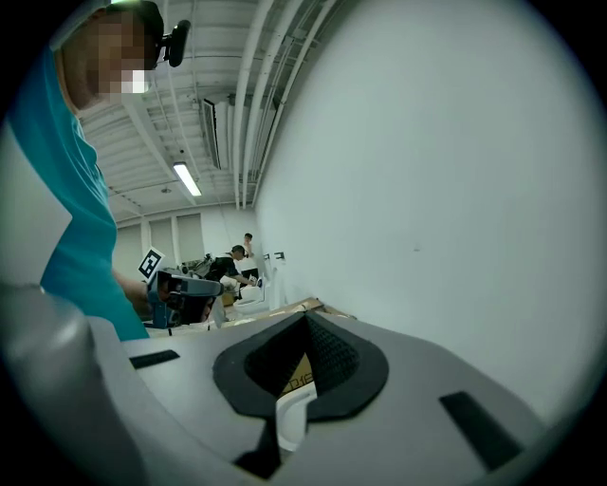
pixel (332, 211)/pixel (220, 288) farther from lens: pixel (332, 211)
far object pixel (237, 187) vs pixel (224, 216): pixel (224, 216)
distance from camera to pixel (273, 123): 1.27 metres
range pixel (237, 187) to pixel (224, 216): 1.53 metres
